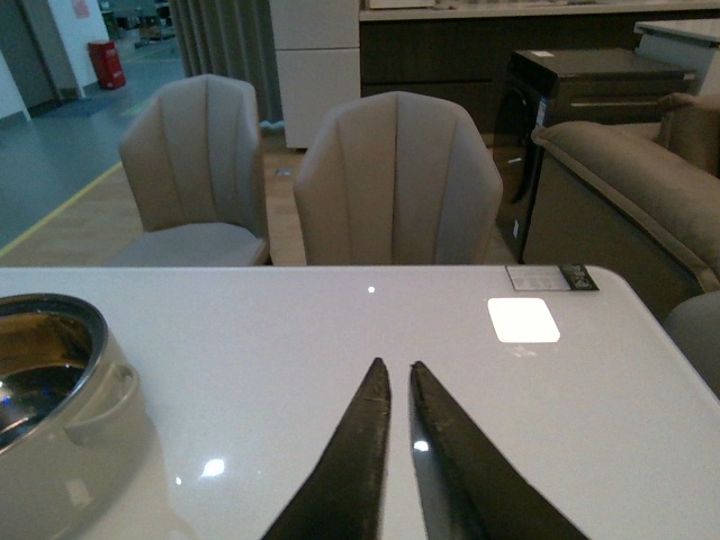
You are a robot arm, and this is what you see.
Prompt: Work out how far the pot at [68, 450] is from the camera's viewpoint. Give it in centimetres. Roughly is fine.
Response: 36 cm

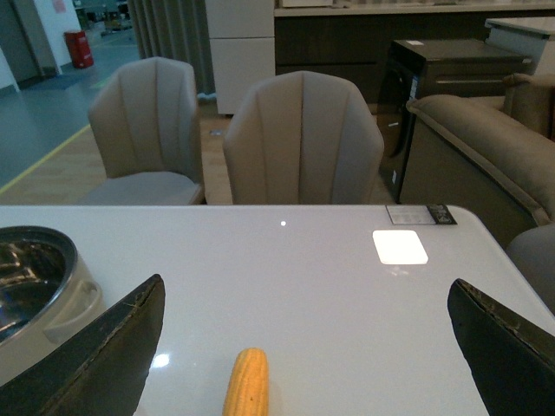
Prompt: Work out how far the corn at [247, 385] is from the camera's viewpoint. Give it in centimetres. Roughly is fine.
Response: 37 cm

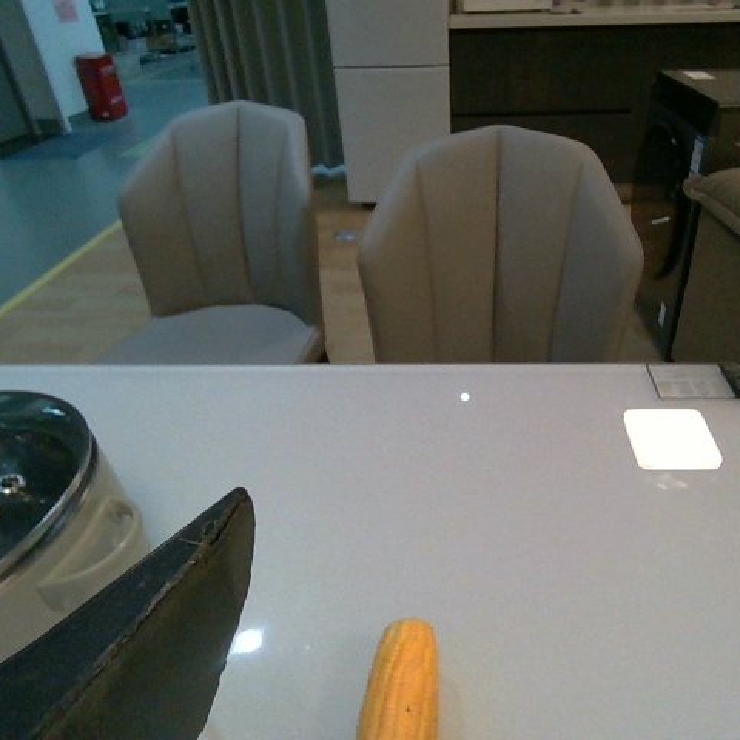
Prompt: Work out how far the corn at [401, 679] is from the camera's viewpoint. Give it in centimetres. Roughly is fine.
Response: 37 cm

